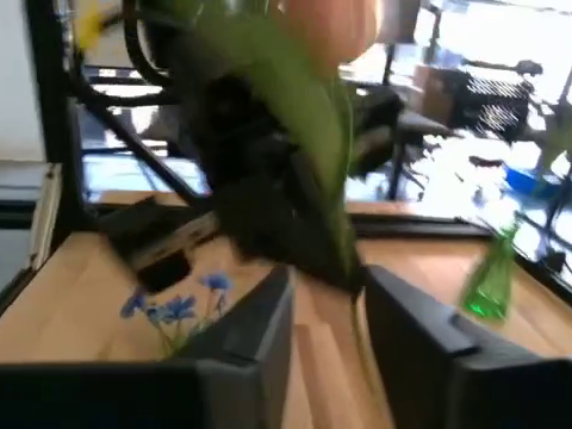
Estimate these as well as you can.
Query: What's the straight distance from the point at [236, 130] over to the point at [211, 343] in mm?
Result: 148
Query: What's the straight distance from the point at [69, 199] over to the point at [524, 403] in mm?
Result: 657
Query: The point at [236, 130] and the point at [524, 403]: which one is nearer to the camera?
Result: point at [524, 403]
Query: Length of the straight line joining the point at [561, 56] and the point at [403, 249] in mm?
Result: 2832
